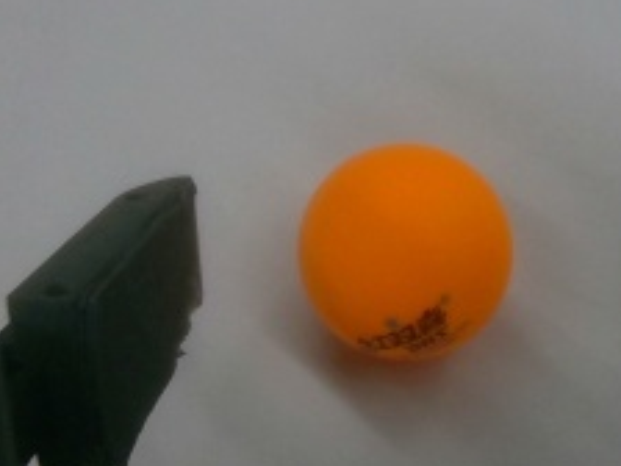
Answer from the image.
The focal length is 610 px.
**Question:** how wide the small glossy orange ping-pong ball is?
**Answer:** about 3.7 cm

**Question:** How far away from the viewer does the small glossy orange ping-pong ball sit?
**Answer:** about 10.1 cm

